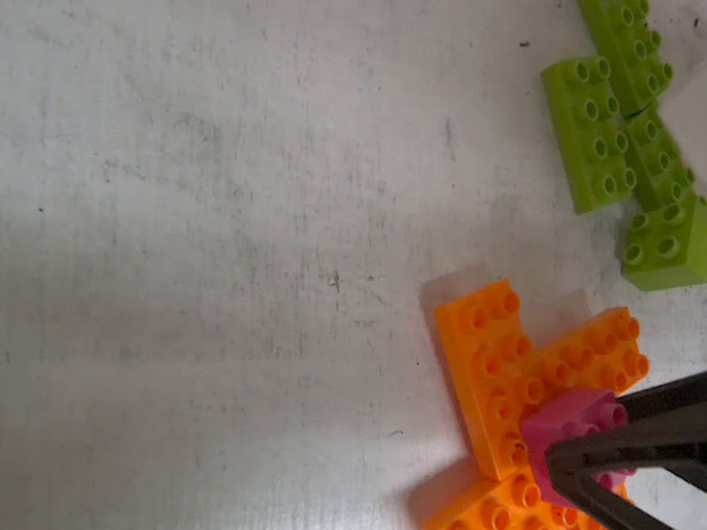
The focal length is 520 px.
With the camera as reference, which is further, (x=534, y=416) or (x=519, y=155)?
(x=519, y=155)

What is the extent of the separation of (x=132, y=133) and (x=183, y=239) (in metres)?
0.03

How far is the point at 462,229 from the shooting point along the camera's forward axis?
0.21 metres

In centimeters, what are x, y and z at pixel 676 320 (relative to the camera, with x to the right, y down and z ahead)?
(17.2, 2.9, 27.5)

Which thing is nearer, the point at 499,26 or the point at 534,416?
the point at 534,416

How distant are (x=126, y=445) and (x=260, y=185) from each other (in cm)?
8.4

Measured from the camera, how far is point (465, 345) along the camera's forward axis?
0.19 meters

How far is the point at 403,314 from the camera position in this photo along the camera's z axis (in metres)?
0.19

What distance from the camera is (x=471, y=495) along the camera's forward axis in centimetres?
18.1

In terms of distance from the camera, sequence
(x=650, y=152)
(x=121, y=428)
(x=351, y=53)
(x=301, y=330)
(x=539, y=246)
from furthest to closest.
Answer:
(x=650, y=152), (x=539, y=246), (x=351, y=53), (x=301, y=330), (x=121, y=428)

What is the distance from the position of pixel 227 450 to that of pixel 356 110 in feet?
0.39

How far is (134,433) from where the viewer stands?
141 millimetres

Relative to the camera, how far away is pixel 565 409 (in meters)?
0.18

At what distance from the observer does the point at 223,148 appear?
168 mm

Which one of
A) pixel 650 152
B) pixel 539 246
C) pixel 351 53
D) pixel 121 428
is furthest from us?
pixel 650 152

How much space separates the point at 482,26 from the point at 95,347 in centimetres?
19.2

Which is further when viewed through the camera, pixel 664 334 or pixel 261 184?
pixel 664 334

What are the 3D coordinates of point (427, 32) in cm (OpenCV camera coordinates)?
(2.9, -8.3, 21.7)

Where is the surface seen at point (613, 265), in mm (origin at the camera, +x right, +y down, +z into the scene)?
(127, 1, 255)

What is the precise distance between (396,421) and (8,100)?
0.15 meters

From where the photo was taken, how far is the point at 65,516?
0.13 meters

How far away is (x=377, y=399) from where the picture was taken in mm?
180

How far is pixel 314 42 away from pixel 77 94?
0.08 metres
